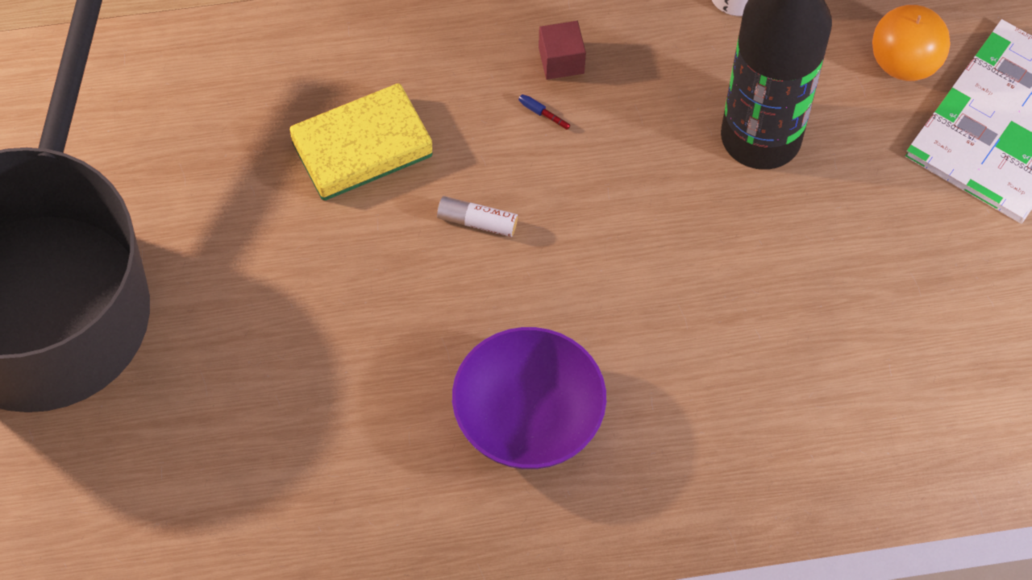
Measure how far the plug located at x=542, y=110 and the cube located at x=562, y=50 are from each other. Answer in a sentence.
As the crow flies, the plug located at x=542, y=110 to the cube located at x=562, y=50 is 0.2 ft.
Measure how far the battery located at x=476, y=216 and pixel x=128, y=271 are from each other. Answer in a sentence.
As the crow flies, the battery located at x=476, y=216 to pixel x=128, y=271 is 1.1 ft.
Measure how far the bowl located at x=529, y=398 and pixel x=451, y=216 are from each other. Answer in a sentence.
As the crow flies, the bowl located at x=529, y=398 to pixel x=451, y=216 is 0.6 ft.
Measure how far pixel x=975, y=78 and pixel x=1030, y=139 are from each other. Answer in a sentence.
As the crow flies, pixel x=975, y=78 to pixel x=1030, y=139 is 0.3 ft.
